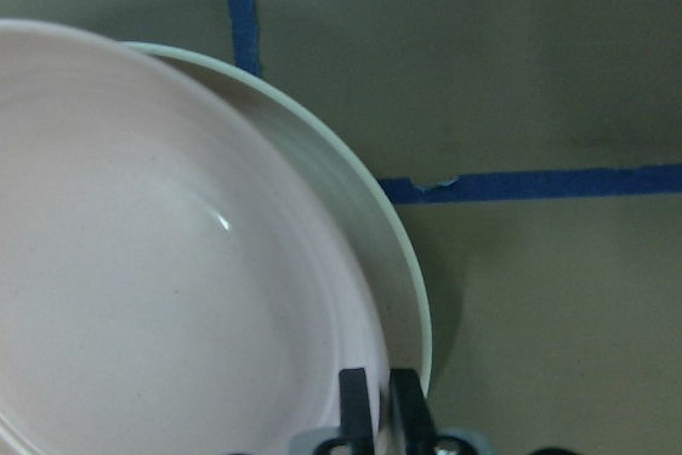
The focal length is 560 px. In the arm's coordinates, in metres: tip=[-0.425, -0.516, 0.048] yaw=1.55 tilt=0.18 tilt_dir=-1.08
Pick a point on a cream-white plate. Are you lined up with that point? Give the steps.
Cream-white plate: at (157, 307)
Going straight down, the gripper lands at: (375, 405)
Gap right in the image ≈ -0.081 m
Gap up in the image ≈ 0.013 m
Image right, in the arm's axes = (cos(yaw), sin(yaw)) = (cos(1.55), sin(1.55)) = (0.021, 1.000)
Image up, in the arm's axes = (-sin(yaw), cos(yaw)) = (-1.000, 0.021)
Move = gap right × image right + gap up × image up = -0.081 × (0.021, 1.000) + 0.013 × (-1.000, 0.021) = (-0.015, -0.081) m
New position = tip + move = (-0.425, -0.516) + (-0.015, -0.081) = (-0.440, -0.597) m
Distance to move = √((-0.015)² + (-0.081)²) = 0.082 m
Lined up (within 0.02 m)? 0.082 ≥ 0.02, so no
